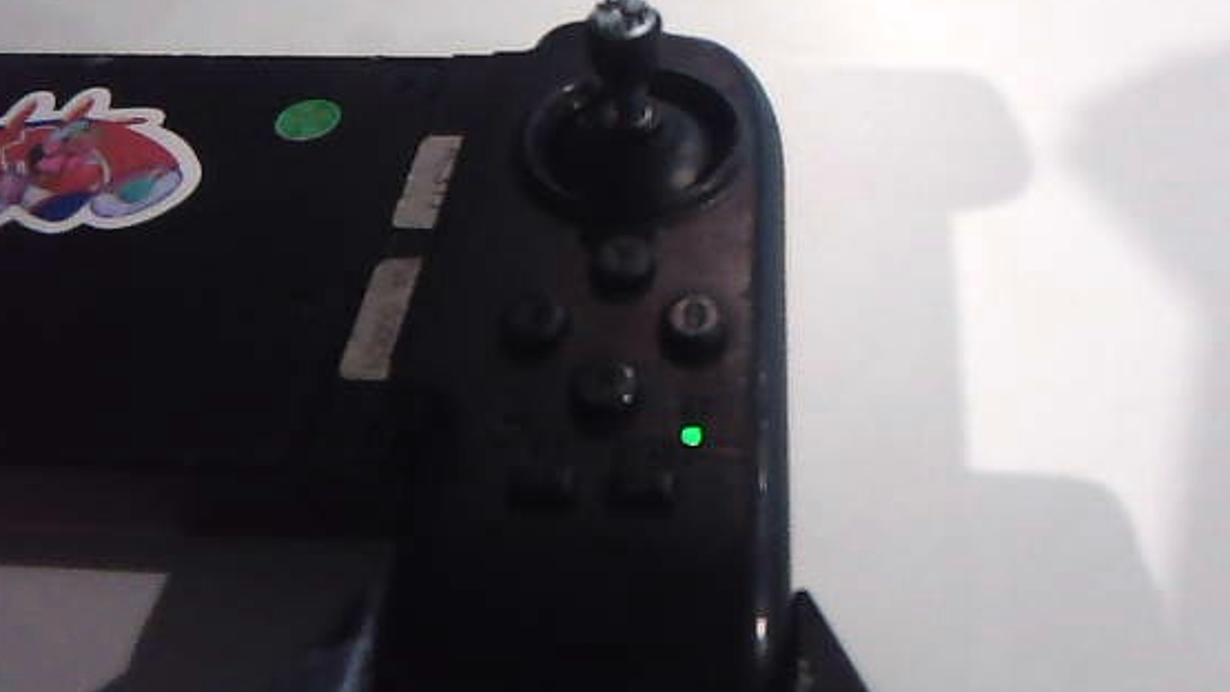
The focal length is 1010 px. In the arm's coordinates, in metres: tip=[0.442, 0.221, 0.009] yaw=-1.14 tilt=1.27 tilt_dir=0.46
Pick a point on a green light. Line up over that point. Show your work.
Green light: at (692, 438)
Going straight down, the gripper lands at: (581, 606)
Error right in the picture ≈ 0.011 m
Error up in the picture ≈ 0.014 m
Picture right, in the arm's axes = (cos(yaw), sin(yaw)) = (cos(-1.14), sin(-1.14)) = (0.418, -0.909)
Picture up, in the arm's axes = (-sin(yaw), cos(yaw)) = (0.909, 0.418)
Move = error right × picture right + error up × picture up = 0.011 × (0.418, -0.909) + 0.014 × (0.909, 0.418) = (0.017, -0.004) m
Target = tip + move = (0.442, 0.221) + (0.017, -0.004) = (0.459, 0.217) m
Length of the move = √(0.017² + (-0.004)²) = 0.017 m
Already lined up (within 0.02 m)? 0.017 < 0.02, so yes
